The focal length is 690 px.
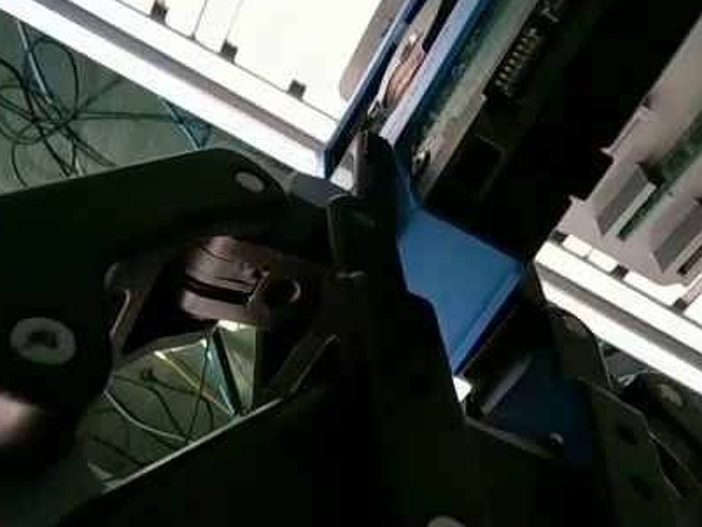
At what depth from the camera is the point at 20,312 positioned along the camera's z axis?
0.072m

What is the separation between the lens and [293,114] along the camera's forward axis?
36.6cm

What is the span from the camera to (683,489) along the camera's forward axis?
10.8cm

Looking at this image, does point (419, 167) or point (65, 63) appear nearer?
point (419, 167)

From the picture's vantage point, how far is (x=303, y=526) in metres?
0.070

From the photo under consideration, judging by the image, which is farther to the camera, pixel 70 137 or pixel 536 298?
pixel 70 137

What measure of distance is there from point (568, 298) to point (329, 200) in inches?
11.52

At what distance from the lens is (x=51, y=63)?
128.0 centimetres

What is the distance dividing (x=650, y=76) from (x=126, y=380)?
5.374ft

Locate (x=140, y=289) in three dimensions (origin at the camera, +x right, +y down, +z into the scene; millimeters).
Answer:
(-29, 4, 97)

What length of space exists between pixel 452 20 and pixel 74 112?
4.257 ft

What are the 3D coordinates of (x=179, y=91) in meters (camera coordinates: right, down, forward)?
(-0.091, -0.091, 0.369)

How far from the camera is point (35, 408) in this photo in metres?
0.066

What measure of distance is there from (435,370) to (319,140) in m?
0.298

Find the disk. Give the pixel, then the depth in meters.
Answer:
(578, 37), 0.113 meters

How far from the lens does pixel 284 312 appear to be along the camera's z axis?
11.4 centimetres

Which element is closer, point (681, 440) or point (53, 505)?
point (53, 505)

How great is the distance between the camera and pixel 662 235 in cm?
34.7
